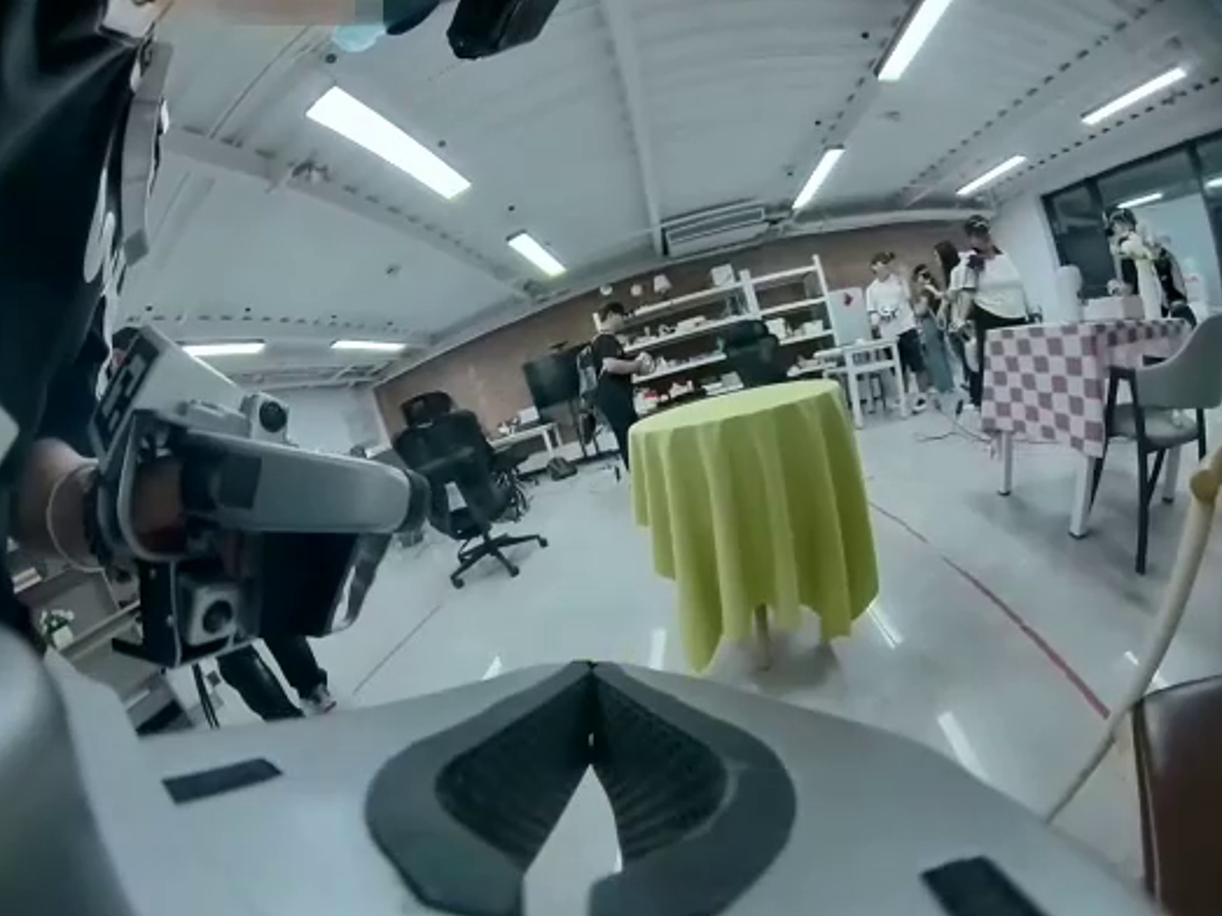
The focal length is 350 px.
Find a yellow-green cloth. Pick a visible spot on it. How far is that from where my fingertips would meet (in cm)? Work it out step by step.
Where the fingertips would meet: pixel (582, 656), depth ~ 10.7 cm
Yellow-green cloth: pixel (751, 501), depth ~ 73.6 cm
Ahead = object depth - fingertip depth = 73.6 - 10.7 = 62.9 cm
Right of the fingertips ~ 32.9 cm
Down from the fingertips ~ -3.3 cm
Total distance = sqrt(ahead**2 + right**2 + down**2) = sqrt(62.9**2 + 32.9**2 + (-3.3)**2) = 71.1 cm
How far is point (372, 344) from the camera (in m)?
3.824
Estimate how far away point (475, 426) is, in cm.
183.8
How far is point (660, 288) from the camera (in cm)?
406.2
